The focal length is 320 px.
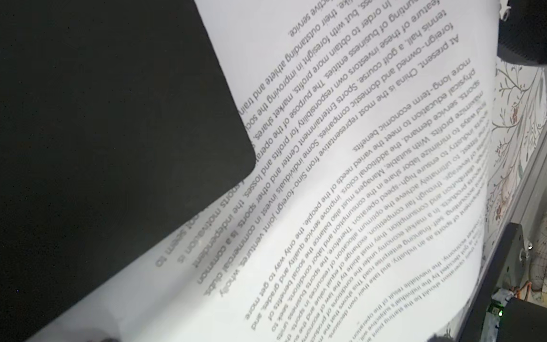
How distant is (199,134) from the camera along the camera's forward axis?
0.346 feet

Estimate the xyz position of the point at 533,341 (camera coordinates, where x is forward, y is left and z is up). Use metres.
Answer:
(0.258, -0.215, -0.132)

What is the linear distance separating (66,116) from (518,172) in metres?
0.41

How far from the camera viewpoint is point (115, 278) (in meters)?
0.10

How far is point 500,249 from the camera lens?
12.49 inches

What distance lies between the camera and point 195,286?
11.1cm

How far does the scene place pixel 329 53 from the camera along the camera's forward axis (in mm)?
133

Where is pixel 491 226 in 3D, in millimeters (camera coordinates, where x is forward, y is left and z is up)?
(302, -209, -50)

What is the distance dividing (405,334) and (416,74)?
0.15 m

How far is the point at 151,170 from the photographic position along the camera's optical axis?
9.7 centimetres

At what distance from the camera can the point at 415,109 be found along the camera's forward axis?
153 millimetres

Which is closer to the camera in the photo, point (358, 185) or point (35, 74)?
point (35, 74)

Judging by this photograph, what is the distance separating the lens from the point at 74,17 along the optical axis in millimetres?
82

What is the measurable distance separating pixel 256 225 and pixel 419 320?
0.472ft

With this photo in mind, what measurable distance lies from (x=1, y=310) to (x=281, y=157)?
0.302 feet

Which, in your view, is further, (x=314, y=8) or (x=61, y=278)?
(x=314, y=8)

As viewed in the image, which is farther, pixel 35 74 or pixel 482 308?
pixel 482 308

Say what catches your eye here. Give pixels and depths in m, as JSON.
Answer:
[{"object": "files", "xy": [343, 186], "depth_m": 0.148}]
